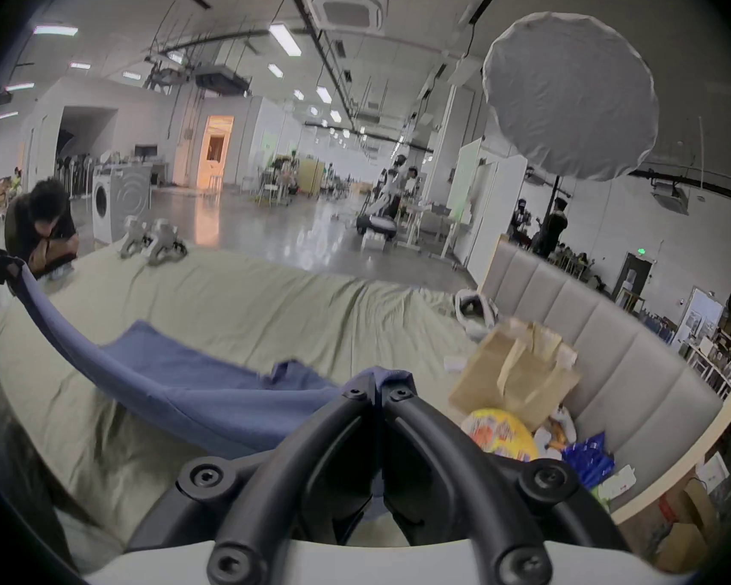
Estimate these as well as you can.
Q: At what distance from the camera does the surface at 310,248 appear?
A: About 3056mm.
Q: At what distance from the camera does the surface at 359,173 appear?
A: About 6689mm.
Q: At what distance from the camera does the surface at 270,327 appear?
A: About 656mm.
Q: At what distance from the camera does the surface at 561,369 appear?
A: About 345mm.
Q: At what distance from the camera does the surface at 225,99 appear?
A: About 4764mm.
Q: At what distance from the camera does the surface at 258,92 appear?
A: About 5196mm.
